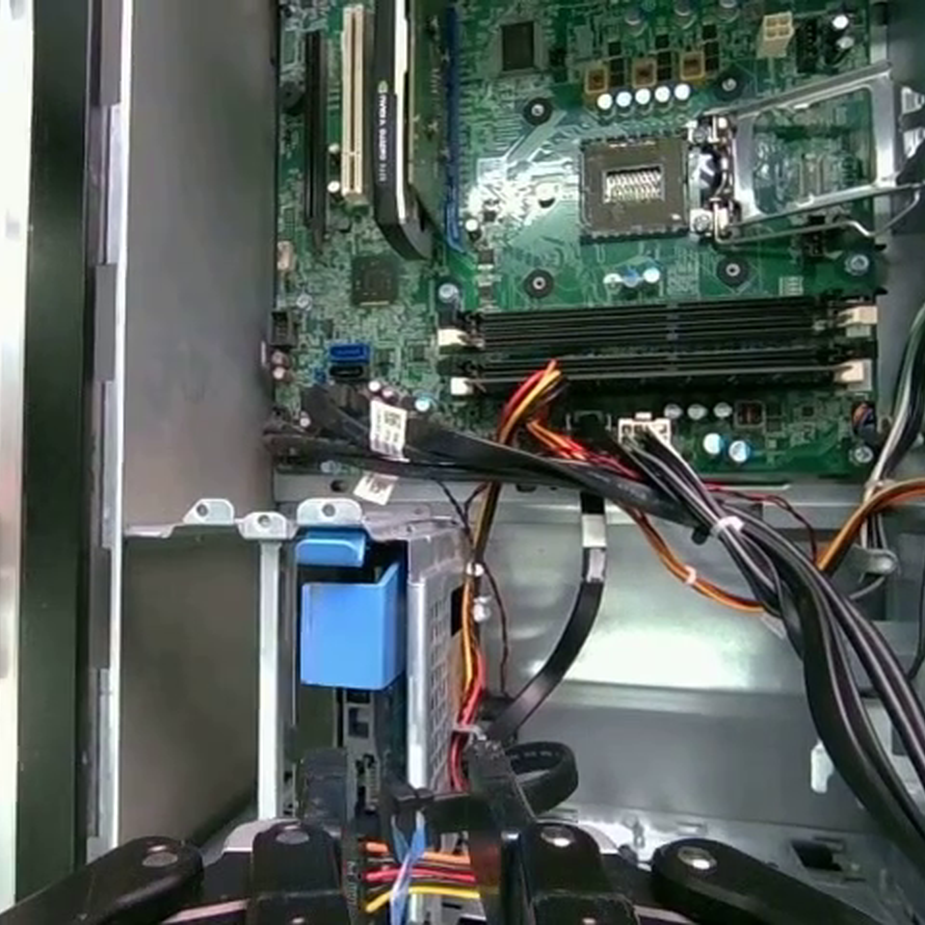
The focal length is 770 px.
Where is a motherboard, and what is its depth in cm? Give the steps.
Pixel: (604, 187)
Endpoints: (280, 216), (871, 241)
Size in pixels = √((871 - 280)² + (241 - 216)²) = 592 px
True size ≈ 24.2 cm
Depth = focal length × true size / size in pixels = 770 × 24.2 / 592 = 31.5 cm
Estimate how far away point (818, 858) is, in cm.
28.8
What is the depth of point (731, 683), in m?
0.310
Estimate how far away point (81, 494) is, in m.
0.199
